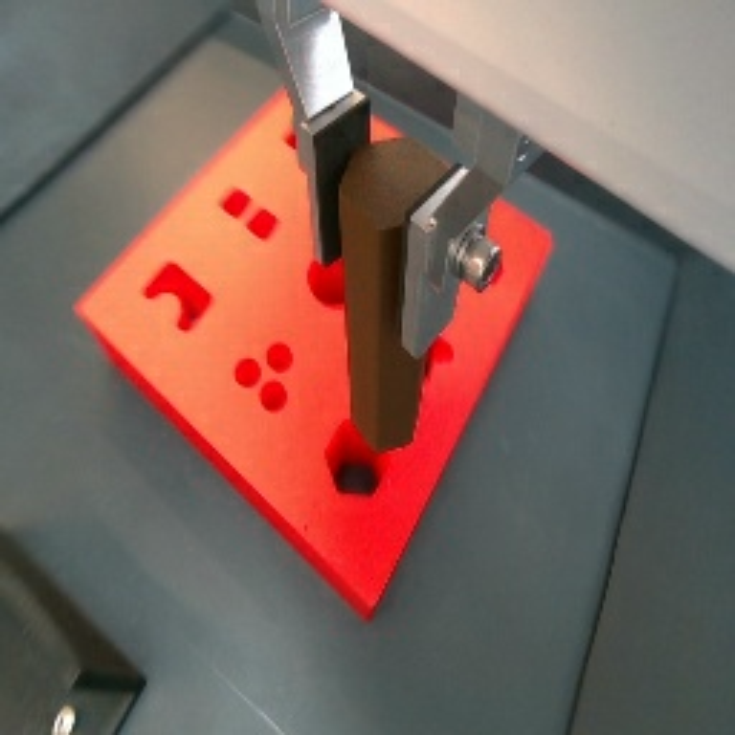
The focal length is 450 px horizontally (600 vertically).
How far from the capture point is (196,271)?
11.59 inches

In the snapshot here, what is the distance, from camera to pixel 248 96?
43.8cm

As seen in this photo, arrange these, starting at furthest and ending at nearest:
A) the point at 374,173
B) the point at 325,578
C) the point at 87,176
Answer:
the point at 87,176 → the point at 325,578 → the point at 374,173

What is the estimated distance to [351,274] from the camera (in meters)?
0.147

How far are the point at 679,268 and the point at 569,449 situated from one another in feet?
0.576

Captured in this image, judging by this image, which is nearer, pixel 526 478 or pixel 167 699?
pixel 167 699

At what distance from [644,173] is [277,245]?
263mm

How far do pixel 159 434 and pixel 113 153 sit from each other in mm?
222

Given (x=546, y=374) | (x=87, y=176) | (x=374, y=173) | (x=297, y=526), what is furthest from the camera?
(x=87, y=176)

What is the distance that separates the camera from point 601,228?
0.392 metres

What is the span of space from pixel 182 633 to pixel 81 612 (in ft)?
0.195

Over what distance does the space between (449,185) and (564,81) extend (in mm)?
54

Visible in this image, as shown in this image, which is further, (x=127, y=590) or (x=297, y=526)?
(x=127, y=590)

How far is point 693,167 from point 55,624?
262mm

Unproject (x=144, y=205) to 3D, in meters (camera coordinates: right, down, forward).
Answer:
(-0.183, -0.104, 0.381)

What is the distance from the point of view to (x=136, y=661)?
0.253 metres

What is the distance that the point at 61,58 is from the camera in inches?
15.41

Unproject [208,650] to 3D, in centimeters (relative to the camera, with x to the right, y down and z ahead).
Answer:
(-8.7, 12.3, 25.6)

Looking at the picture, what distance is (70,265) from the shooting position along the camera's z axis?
1.162 ft

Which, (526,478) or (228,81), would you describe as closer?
(526,478)

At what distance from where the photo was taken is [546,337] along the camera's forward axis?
347 mm

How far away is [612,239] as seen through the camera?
38.8cm

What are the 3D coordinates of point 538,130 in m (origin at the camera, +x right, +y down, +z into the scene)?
(0.029, -0.029, 0.073)
